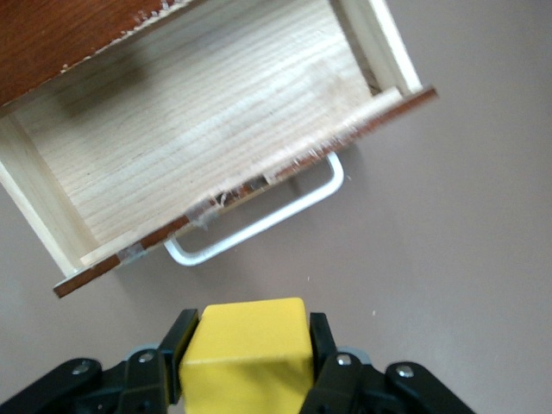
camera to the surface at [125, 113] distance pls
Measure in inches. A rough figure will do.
12
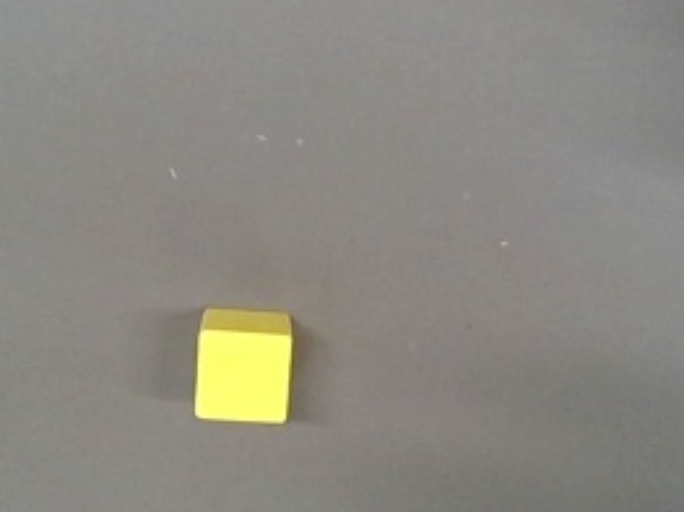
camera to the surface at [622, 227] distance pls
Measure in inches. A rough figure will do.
23
